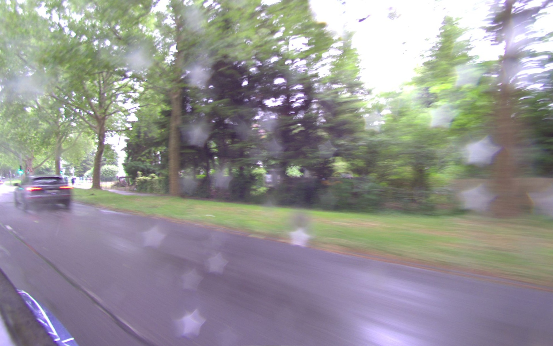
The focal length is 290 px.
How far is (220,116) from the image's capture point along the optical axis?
55.3 feet

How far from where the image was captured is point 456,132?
1554cm

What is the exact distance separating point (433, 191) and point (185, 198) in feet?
40.7

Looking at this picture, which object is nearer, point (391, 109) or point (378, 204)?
point (378, 204)

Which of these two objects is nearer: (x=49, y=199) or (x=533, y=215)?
(x=533, y=215)

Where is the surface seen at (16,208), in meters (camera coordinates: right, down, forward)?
(-12.11, 1.70, 13.63)

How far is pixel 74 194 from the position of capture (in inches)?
517

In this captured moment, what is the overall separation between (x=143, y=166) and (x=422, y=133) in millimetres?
28719

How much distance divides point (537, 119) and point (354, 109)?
9022 millimetres

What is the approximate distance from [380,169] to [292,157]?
549 centimetres

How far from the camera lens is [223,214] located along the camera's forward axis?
30.2ft

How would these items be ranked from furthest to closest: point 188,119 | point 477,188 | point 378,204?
point 188,119 > point 378,204 > point 477,188

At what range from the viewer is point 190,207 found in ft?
36.8

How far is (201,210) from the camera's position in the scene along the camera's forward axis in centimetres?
998

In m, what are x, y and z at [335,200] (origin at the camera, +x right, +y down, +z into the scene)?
(3.44, 1.53, 15.70)

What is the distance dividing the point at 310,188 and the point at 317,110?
4541mm

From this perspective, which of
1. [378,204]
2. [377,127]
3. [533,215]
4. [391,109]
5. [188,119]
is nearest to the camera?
[533,215]

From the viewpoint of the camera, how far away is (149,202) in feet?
44.0

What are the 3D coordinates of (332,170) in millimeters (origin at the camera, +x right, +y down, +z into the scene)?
(3508, -74, 16687)

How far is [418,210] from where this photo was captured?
12.7m

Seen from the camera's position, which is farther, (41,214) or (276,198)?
(276,198)

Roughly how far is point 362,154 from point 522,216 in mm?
11052

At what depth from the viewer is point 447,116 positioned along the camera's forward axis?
49.4 feet
